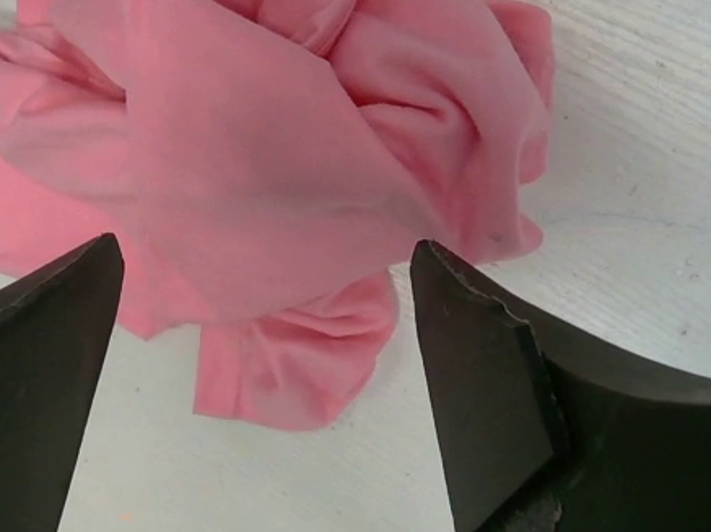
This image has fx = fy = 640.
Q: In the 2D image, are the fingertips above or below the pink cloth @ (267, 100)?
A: Below.
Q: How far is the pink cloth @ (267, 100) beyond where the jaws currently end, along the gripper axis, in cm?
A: 5.8 cm forward.
